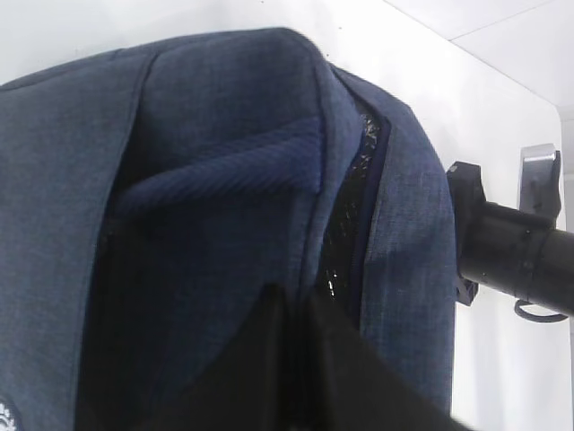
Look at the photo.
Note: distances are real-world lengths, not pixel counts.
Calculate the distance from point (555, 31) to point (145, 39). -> 49.1 cm
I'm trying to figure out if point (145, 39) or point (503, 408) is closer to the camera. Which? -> point (145, 39)
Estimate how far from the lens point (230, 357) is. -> 8.2 cm
